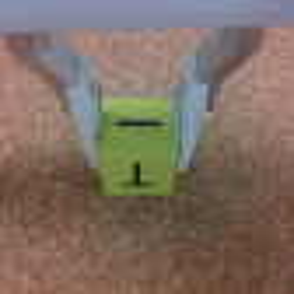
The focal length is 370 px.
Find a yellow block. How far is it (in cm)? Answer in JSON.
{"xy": [138, 148], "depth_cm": 16.5}
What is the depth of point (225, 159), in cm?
20.2
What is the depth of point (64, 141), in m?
0.205
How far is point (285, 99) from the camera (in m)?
0.233
